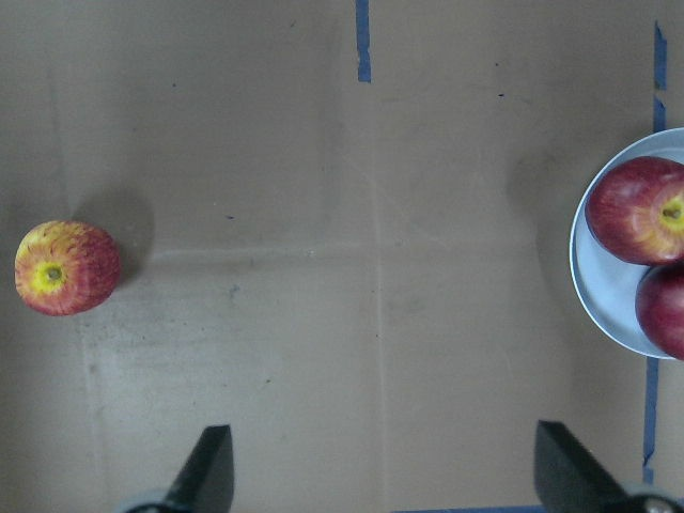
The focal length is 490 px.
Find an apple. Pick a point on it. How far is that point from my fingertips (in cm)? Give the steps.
Where the fingertips would meet: at (381, 438), depth ≈ 16.0 cm
Apple: at (67, 262), depth ≈ 34.6 cm
Ahead = object depth − fingertip depth = 34.6 − 16.0 = 18.6 cm
Right of the fingertips ≈ -20.8 cm
Down from the fingertips ≈ -5.4 cm
Straight-line distance = √(ahead² + right² + down²) = √(18.6² + (-20.8)² + (-5.4)²) = 28.4 cm
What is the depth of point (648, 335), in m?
0.385
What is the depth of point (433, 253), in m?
0.409
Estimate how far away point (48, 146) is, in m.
0.398
